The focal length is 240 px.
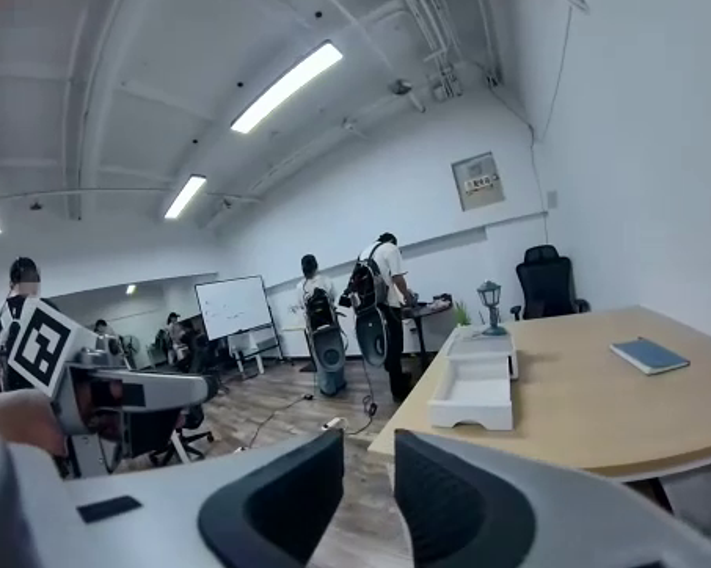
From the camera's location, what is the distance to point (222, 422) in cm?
215.2

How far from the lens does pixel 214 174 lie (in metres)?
3.285

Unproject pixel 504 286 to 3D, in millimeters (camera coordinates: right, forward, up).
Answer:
(1602, 2281, 5)

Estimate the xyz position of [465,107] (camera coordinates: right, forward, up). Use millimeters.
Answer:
(1216, 2257, 2055)

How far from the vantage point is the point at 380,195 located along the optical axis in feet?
9.640

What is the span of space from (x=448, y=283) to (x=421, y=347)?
0.825 meters

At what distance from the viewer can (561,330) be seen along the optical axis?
77.7 centimetres

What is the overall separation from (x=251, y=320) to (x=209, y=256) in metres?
1.902

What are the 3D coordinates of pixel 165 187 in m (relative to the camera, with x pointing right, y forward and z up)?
(-3.045, 3.163, 1.627)

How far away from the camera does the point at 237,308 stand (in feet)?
12.511

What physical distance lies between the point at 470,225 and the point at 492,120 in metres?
1.223

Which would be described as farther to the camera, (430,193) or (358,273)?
(430,193)

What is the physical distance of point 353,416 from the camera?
1.879 m

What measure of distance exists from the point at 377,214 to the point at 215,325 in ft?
9.803

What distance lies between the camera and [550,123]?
1371 mm

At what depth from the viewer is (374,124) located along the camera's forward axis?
9.435ft

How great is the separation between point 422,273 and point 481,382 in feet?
7.711

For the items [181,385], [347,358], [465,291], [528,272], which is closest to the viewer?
[181,385]

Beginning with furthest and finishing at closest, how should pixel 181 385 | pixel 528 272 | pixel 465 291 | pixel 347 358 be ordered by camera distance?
pixel 347 358
pixel 465 291
pixel 528 272
pixel 181 385

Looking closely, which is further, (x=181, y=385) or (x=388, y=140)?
(x=388, y=140)

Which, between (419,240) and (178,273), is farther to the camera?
(178,273)

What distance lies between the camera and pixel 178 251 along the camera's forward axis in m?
4.075

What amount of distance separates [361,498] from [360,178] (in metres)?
3.311
